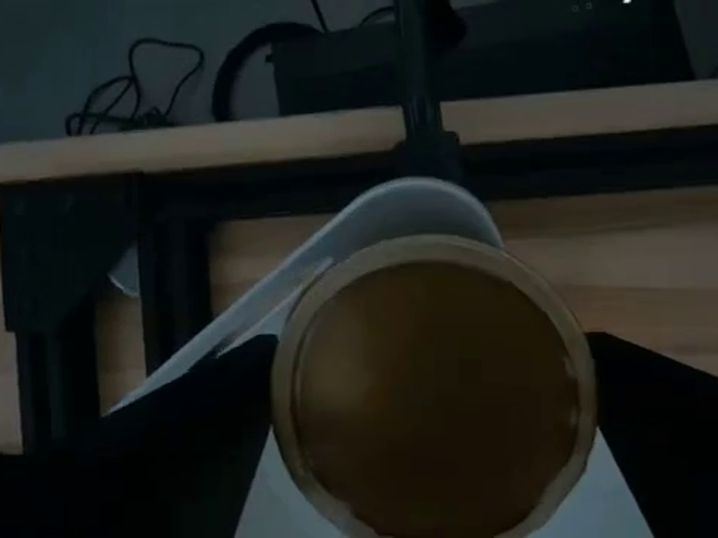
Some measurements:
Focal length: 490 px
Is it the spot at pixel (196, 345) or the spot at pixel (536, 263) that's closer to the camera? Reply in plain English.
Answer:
The spot at pixel (196, 345).
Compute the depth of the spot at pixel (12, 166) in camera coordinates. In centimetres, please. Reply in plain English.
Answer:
Estimated at 22.3 cm.
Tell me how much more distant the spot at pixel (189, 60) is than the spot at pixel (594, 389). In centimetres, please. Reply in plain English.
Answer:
The spot at pixel (189, 60) sits 88.6 cm further back.
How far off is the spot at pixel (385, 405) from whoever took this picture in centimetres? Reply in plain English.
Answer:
Somewhere near 8.7 cm.
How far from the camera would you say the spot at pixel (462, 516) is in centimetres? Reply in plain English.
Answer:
It's 8.4 cm away.
